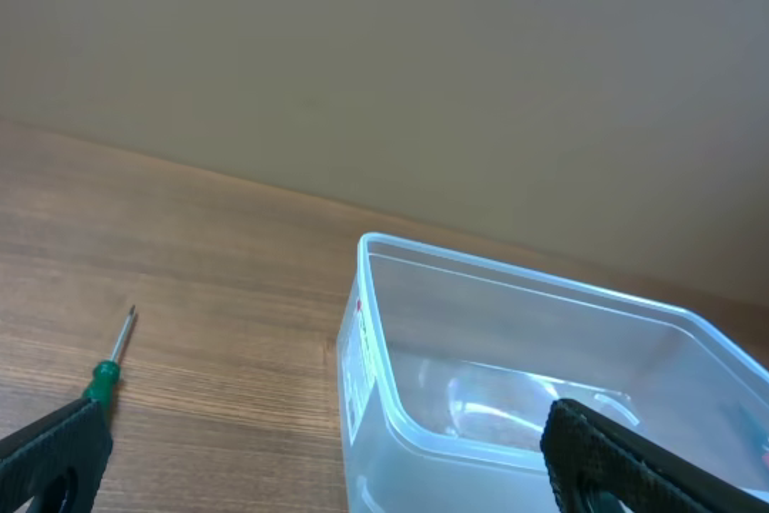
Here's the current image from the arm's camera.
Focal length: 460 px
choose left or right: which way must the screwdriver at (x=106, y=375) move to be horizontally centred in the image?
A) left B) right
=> B
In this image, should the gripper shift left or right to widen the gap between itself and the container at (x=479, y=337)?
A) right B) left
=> B
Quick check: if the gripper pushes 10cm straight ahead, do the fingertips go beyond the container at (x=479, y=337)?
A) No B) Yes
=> A
